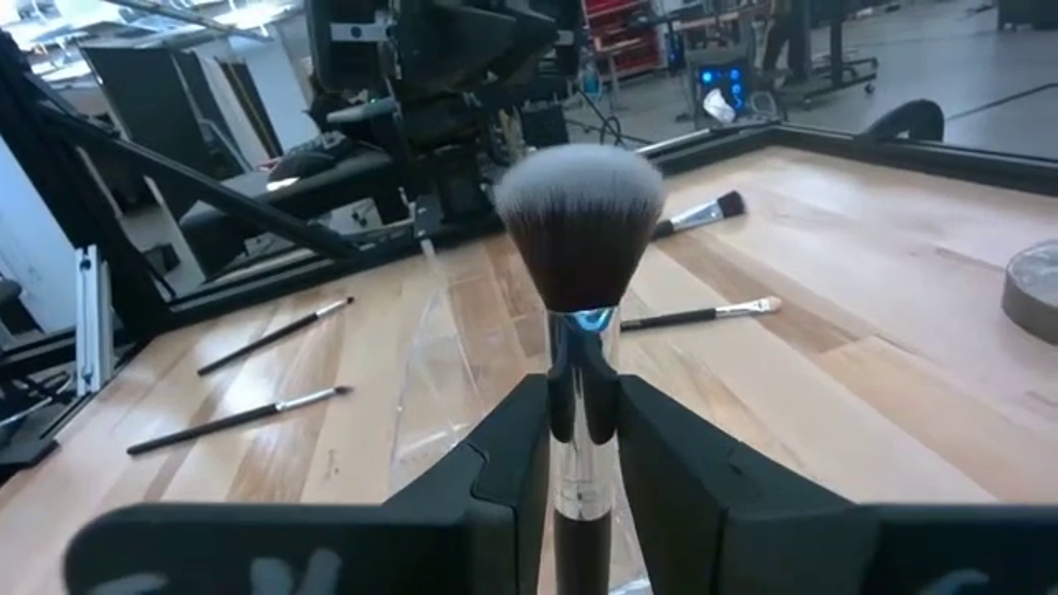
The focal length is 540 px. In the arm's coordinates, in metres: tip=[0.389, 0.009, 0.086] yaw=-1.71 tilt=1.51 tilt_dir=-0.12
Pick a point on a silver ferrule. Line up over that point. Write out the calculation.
Silver ferrule: at (582, 460)
Where the gripper would land: (582, 391)
Error right in the picture ≈ -0.002 m
Error up in the picture ≈ -0.009 m
Picture right, in the arm's axes = (cos(yaw), sin(yaw)) = (cos(-1.71), sin(-1.71)) = (-0.139, -0.990)
Picture up, in the arm's axes = (-sin(yaw), cos(yaw)) = (0.990, -0.139)
Move = error right · picture right + error up · picture up = -0.002 · (-0.139, -0.990) + (-0.009) · (0.990, -0.139) = (-0.009, 0.003) m
Goal = tip + move = (0.389, 0.009) + (-0.009, 0.003) = (0.380, 0.012) m
Length of the move = √((-0.009)² + 0.003²) = 0.009 m
Lined up before the move (within 0.02 m)? 0.009 < 0.02, so yes
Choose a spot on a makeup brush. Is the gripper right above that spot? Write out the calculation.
Makeup brush: at (762, 306)
Where the gripper would land: (582, 391)
Error right in the picture ≈ 0.108 m
Error up in the picture ≈ 0.196 m
Picture right, in the arm's axes = (cos(yaw), sin(yaw)) = (cos(-1.71), sin(-1.71)) = (-0.139, -0.990)
Picture up, in the arm's axes = (-sin(yaw), cos(yaw)) = (0.990, -0.139)
Move = error right · picture right + error up · picture up = 0.108 · (-0.139, -0.990) + 0.196 · (0.990, -0.139) = (0.179, -0.134) m
Goal = tip + move = (0.389, 0.009) + (0.179, -0.134) = (0.568, -0.125) m
Length of the move = √(0.179² + (-0.134)²) = 0.224 m
Lined up (within 0.02 m)? 0.224 ≥ 0.02, so no
